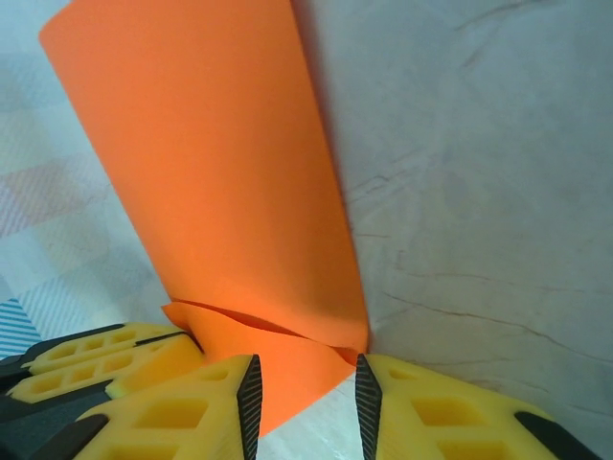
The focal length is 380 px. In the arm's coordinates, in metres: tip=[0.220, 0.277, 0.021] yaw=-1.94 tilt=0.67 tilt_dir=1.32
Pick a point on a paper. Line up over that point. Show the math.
Paper: at (211, 172)
Going straight down, the gripper lands at: (334, 344)
Offset right in the picture ≈ -0.040 m
Offset up in the picture ≈ 0.039 m
Picture right, in the arm's axes = (cos(yaw), sin(yaw)) = (cos(-1.94), sin(-1.94)) = (-0.361, -0.933)
Picture up, in the arm's axes = (-sin(yaw), cos(yaw)) = (0.933, -0.361)
Move = offset right × picture right + offset up × picture up = -0.040 × (-0.361, -0.933) + 0.039 × (0.933, -0.361) = (0.051, 0.023) m
Goal = tip + move = (0.220, 0.277) + (0.051, 0.023) = (0.271, 0.300) m
Length of the move = √(0.051² + 0.023²) = 0.056 m
Lined up already (within 0.02 m)? 0.056 ≥ 0.02, so no
